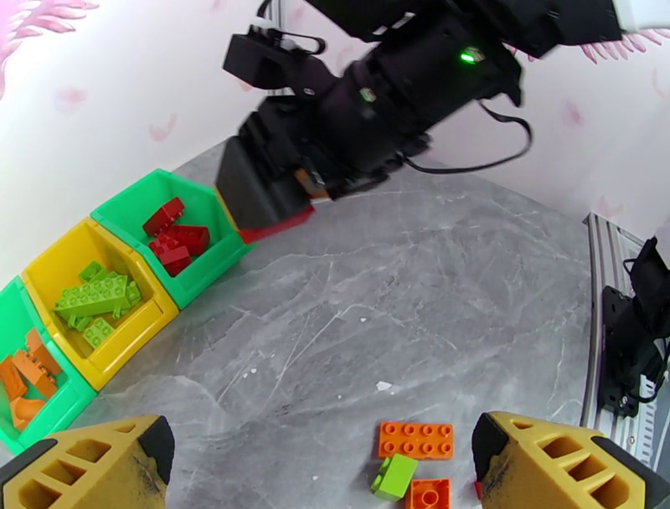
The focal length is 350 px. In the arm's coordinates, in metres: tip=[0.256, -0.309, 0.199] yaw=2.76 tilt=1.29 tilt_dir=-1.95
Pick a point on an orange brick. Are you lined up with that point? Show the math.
Orange brick: at (416, 439)
Going straight down, the gripper lands at: (324, 506)
Gap right in the picture ≈ 0.076 m
Gap up in the picture ≈ 0.053 m
Picture right, in the arm's axes = (cos(yaw), sin(yaw)) = (cos(2.76), sin(2.76)) = (-0.928, 0.372)
Picture up, in the arm's axes = (-sin(yaw), cos(yaw)) = (-0.372, -0.928)
Move = gap right · picture right + gap up · picture up = 0.076 · (-0.928, 0.372) + 0.053 · (-0.372, -0.928) = (-0.090, -0.021) m
Goal = tip + move = (0.256, -0.309) + (-0.090, -0.021) = (0.166, -0.330) m
Length of the move = √((-0.090)² + (-0.021)²) = 0.092 m
Lined up (within 0.02 m)? 0.092 ≥ 0.02, so no
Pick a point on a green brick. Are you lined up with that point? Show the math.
Green brick: at (395, 475)
Going straight down, the gripper lands at: (324, 506)
Gap right in the picture ≈ 0.051 m
Gap up in the picture ≈ 0.018 m
Picture right, in the arm's axes = (cos(yaw), sin(yaw)) = (cos(2.76), sin(2.76)) = (-0.928, 0.372)
Picture up, in the arm's axes = (-sin(yaw), cos(yaw)) = (-0.372, -0.928)
Move = gap right · picture right + gap up · picture up = 0.051 · (-0.928, 0.372) + 0.018 · (-0.372, -0.928) = (-0.054, 0.002) m
Goal = tip + move = (0.256, -0.309) + (-0.054, 0.002) = (0.202, -0.307) m
Length of the move = √((-0.054)² + 0.002²) = 0.054 m
Lined up (within 0.02 m)? 0.054 ≥ 0.02, so no
